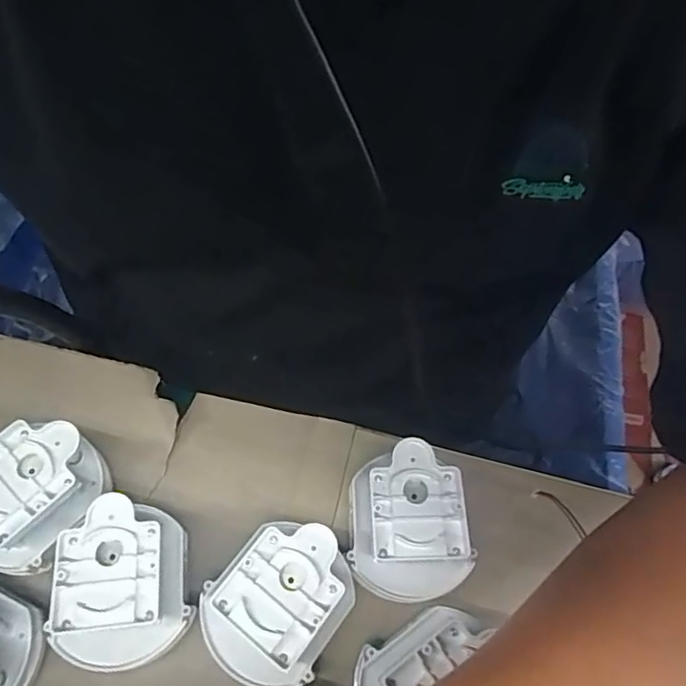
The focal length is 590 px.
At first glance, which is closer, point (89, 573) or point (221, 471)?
point (89, 573)

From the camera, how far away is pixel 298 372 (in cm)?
33.2

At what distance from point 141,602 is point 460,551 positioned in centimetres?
14.3

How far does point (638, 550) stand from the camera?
20.8cm

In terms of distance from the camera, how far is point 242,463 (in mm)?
334

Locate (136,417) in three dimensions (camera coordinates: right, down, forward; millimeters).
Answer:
(-118, 43, 336)

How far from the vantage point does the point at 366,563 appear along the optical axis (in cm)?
28.5

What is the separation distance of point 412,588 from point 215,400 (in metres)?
0.151

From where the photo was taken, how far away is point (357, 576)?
28.4cm

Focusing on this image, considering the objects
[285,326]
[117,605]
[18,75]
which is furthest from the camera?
[285,326]

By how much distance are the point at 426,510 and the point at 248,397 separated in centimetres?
12.6

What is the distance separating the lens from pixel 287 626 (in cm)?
25.3

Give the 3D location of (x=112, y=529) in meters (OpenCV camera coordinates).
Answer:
(-0.104, 0.084, 0.265)

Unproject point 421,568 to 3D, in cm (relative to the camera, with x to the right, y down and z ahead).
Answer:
(3.8, 10.9, 28.7)

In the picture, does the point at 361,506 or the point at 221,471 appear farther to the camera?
the point at 221,471

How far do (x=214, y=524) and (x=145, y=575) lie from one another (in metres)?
0.063

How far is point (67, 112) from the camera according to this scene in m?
0.229

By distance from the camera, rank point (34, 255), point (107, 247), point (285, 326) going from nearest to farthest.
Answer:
1. point (107, 247)
2. point (285, 326)
3. point (34, 255)

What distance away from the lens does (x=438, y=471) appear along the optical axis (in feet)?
0.947

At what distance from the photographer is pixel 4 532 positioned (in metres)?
0.265

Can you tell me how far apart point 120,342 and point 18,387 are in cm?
6.9

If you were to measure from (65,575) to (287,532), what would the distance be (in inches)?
3.82

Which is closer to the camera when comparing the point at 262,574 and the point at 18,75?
the point at 18,75
